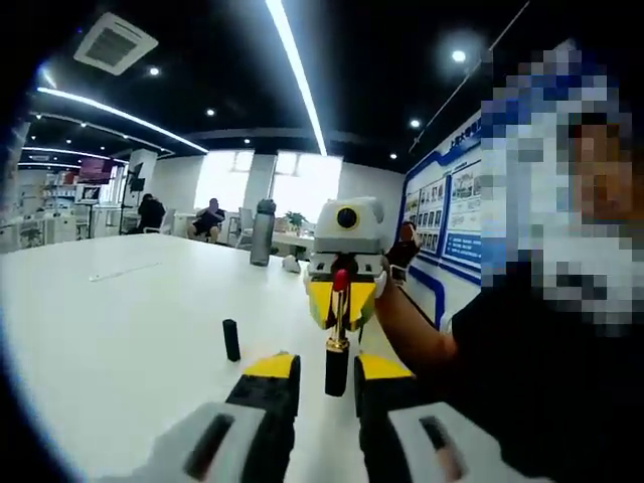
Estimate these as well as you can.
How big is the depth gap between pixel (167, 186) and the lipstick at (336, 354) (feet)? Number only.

14.1

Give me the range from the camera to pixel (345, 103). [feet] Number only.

8.3

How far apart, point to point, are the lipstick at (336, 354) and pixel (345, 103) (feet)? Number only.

10.9

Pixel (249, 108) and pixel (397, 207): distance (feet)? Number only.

11.8

